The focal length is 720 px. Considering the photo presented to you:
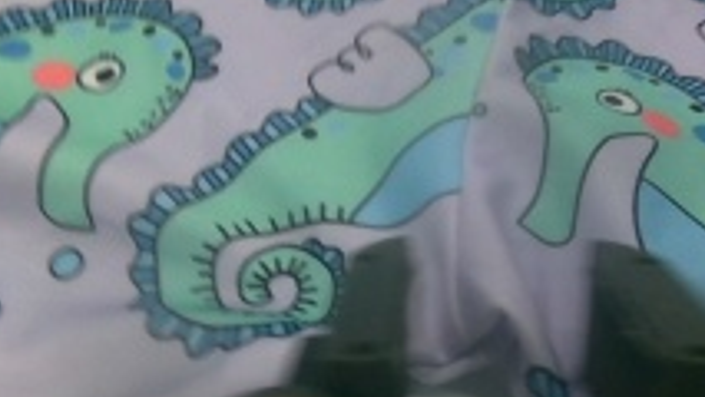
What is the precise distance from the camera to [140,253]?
0.122 metres

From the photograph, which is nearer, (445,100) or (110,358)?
(110,358)

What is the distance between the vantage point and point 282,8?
0.572 feet

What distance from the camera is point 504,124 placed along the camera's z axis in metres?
0.120

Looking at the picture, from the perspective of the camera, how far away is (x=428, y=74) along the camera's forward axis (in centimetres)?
14.7

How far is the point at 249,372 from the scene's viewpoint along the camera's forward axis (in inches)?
4.02

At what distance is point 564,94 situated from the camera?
133 mm

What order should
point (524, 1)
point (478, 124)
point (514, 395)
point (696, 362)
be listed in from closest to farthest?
point (696, 362) < point (514, 395) < point (478, 124) < point (524, 1)

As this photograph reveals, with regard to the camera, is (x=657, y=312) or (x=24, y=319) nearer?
(x=657, y=312)

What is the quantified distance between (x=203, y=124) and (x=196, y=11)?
39 millimetres

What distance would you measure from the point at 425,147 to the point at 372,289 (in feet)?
0.146

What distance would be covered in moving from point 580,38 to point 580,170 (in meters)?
0.052

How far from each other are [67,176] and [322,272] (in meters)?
0.055

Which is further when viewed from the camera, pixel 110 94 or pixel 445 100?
pixel 110 94

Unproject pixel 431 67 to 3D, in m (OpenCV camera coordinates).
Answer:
(0.017, -0.027, 0.149)

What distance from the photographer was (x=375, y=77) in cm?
15.3

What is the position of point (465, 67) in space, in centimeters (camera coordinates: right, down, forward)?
(2.2, -2.6, 14.2)

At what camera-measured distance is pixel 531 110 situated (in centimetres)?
12.4

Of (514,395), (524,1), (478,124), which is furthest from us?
(524,1)

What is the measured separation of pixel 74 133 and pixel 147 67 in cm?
2.7

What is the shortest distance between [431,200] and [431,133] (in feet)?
0.061

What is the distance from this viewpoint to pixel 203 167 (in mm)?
140

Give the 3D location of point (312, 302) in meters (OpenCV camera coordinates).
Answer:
(-0.006, 0.016, 0.110)
